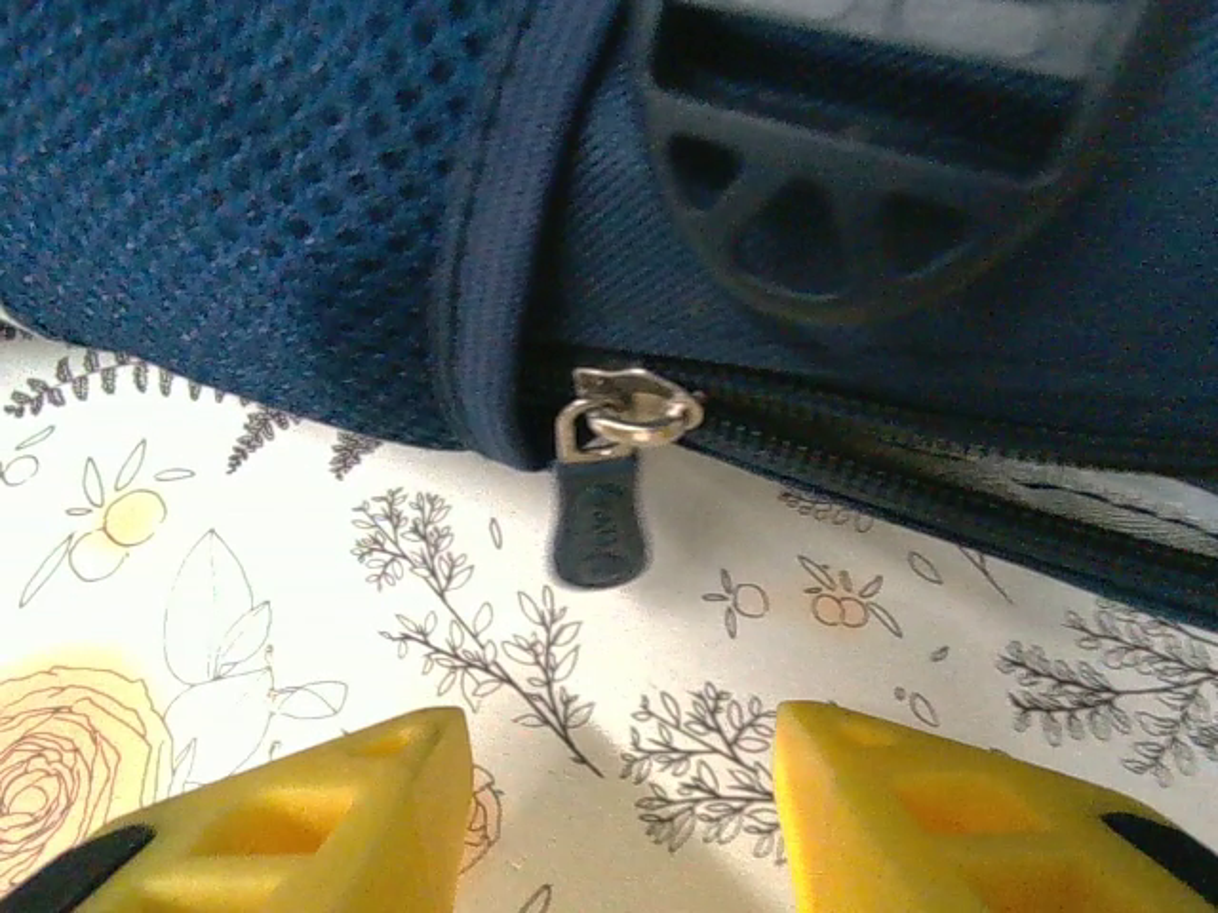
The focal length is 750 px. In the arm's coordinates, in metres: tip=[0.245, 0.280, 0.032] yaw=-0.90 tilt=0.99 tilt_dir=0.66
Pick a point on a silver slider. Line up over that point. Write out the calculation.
Silver slider: pixel (630, 413)
Spot straight below the gripper: (620, 763)
Error right in the picture ≈ 0.001 m
Error up in the picture ≈ 0.029 m
Picture right, in the arm's axes = (cos(yaw), sin(yaw)) = (cos(-0.90), sin(-0.90)) = (0.622, -0.783)
Picture up, in the arm's axes = (-sin(yaw), cos(yaw)) = (0.783, 0.622)
Move = error right × picture right + error up × picture up = 0.001 × (0.622, -0.783) + 0.029 × (0.783, 0.622) = (0.023, 0.017) m
Goal = tip + move = (0.245, 0.280) + (0.023, 0.017) = (0.268, 0.297) m
Distance to move = √(0.023² + 0.017²) = 0.029 m
Already lined up (within 0.02 m)? 0.029 ≥ 0.02, so no
